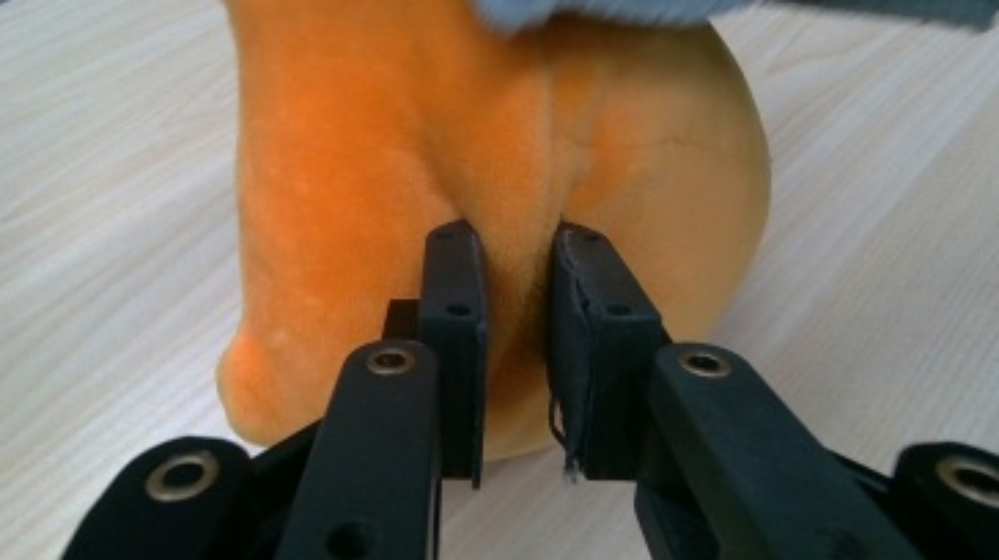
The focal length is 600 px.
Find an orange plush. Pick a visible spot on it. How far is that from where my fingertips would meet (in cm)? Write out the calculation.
Where the fingertips would meet: at (515, 275), depth ~ 11.2 cm
Orange plush: at (424, 122), depth ~ 9.7 cm
Forward = object depth - fingertip depth = 9.7 - 11.2 = -1.5 cm
Right of the fingertips ~ -1.6 cm
Down from the fingertips ~ -2.6 cm
Distance = sqrt(forward**2 + right**2 + down**2) = sqrt((-1.5)**2 + (-1.6)**2 + (-2.6)**2) = 3.4 cm
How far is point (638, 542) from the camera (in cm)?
15.5
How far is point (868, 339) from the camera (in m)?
0.183
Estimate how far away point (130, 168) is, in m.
0.252
